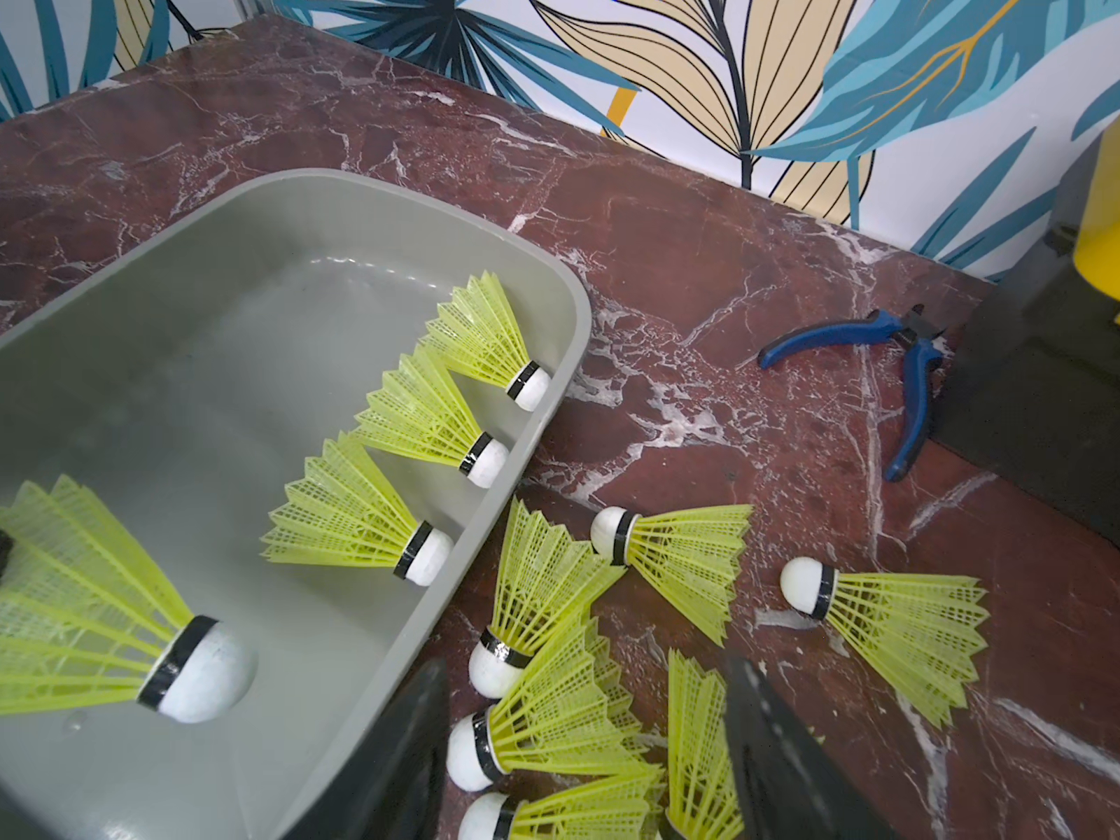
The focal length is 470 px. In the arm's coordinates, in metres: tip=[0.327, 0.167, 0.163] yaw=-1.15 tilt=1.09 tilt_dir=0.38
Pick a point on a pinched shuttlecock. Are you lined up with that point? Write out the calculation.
Pinched shuttlecock: at (418, 421)
Spot straight below the gripper: (564, 729)
Gap right in the picture ≈ -0.082 m
Gap up in the picture ≈ 0.126 m
Picture right, in the arm's axes = (cos(yaw), sin(yaw)) = (cos(-1.15), sin(-1.15)) = (0.408, -0.913)
Picture up, in the arm's axes = (-sin(yaw), cos(yaw)) = (0.913, 0.408)
Move = gap right * picture right + gap up * picture up = -0.082 * (0.408, -0.913) + 0.126 * (0.913, 0.408) = (0.082, 0.126) m
Target = tip + move = (0.327, 0.167) + (0.082, 0.126) = (0.409, 0.293) m
Length of the move = sqrt(0.082^2 + 0.126^2) = 0.150 m
Lined up (within 0.02 m)? 0.150 >= 0.02, so no
